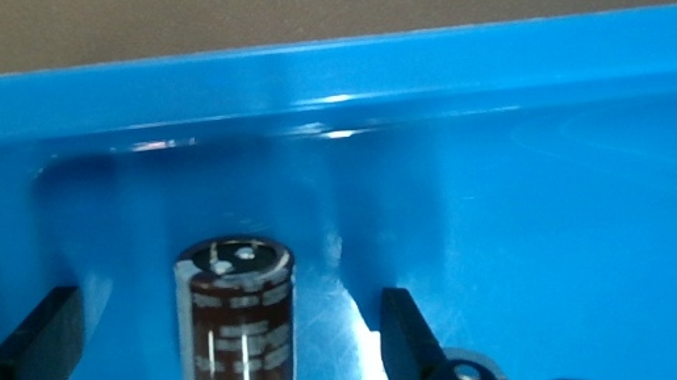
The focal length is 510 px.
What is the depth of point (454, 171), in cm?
14.3
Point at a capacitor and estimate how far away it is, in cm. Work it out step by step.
Location: (234, 279)
Opposite edges: (181, 336), (293, 334)
Size in pixels = √((293 − 181)² + (336 − 334)²) = 112 px
Physical size ≈ 2.9 cm
Depth = focal length × physical size / size in pixels = 510 × 2.9 / 112 = 13.2 cm
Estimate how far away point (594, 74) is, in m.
0.110
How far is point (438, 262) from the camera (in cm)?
14.7
